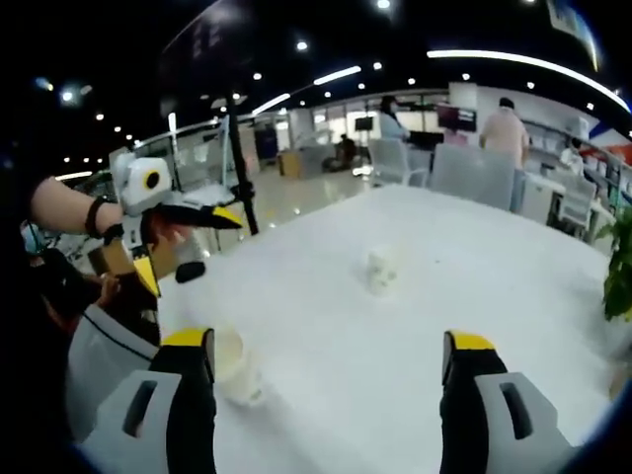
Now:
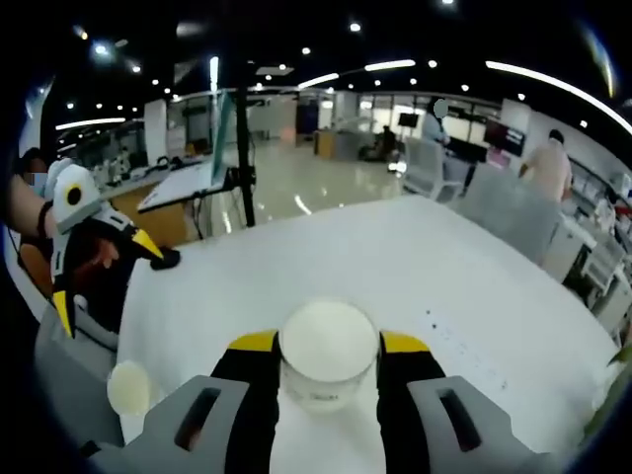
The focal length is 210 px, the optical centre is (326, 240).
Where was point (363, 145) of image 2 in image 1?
[326, 157]
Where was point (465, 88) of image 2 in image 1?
[412, 81]
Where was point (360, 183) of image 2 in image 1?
[330, 194]
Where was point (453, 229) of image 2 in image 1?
[430, 201]
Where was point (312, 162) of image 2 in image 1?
[281, 183]
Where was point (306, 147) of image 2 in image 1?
[271, 171]
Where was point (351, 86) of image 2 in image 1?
[302, 103]
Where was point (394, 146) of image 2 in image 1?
[355, 152]
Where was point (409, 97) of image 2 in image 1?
[360, 102]
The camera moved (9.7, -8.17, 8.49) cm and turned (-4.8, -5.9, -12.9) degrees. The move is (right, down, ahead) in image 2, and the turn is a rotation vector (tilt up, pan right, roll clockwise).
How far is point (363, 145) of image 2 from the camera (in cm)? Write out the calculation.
Match in image 1: (326, 157)
Lens distortion: too large to triangulate
Estimated depth ≈ 472.2 cm
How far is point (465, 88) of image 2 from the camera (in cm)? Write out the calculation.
Match in image 1: (412, 81)
Lens distortion: too large to triangulate
Estimated depth ≈ 310.2 cm
